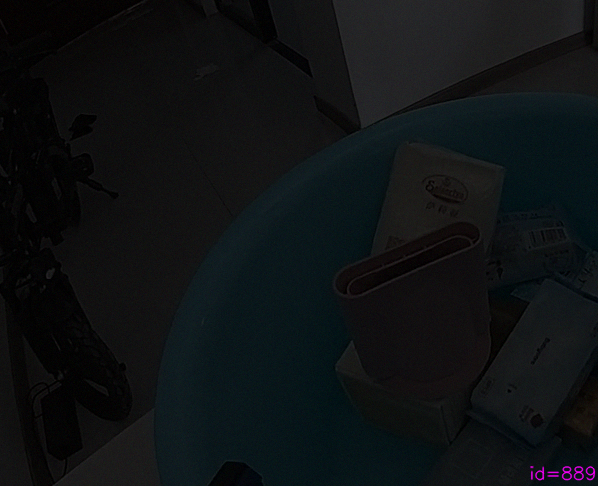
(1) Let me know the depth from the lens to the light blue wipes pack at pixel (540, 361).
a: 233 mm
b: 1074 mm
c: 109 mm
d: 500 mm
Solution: a: 233 mm
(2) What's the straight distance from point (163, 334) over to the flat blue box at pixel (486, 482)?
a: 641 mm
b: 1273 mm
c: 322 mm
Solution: b: 1273 mm
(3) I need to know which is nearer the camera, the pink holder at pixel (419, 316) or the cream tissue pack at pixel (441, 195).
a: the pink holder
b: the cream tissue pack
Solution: a: the pink holder
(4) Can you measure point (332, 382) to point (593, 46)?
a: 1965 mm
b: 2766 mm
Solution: a: 1965 mm
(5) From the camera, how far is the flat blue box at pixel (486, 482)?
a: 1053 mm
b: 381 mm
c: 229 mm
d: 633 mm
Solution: c: 229 mm
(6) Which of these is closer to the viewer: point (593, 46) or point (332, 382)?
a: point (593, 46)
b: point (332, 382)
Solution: b: point (332, 382)
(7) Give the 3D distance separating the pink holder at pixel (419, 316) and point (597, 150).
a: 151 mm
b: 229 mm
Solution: a: 151 mm
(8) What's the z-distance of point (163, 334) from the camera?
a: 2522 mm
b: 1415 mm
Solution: b: 1415 mm
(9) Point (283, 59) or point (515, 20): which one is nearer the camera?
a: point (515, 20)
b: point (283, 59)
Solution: a: point (515, 20)
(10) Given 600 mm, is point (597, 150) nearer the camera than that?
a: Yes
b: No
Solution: a: Yes
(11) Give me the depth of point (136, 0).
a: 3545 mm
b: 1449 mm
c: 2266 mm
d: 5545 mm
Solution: a: 3545 mm
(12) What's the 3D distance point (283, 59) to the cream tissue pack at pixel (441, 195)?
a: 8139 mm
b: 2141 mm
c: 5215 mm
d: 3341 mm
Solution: b: 2141 mm
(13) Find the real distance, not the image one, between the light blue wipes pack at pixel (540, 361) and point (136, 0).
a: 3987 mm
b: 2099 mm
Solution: a: 3987 mm
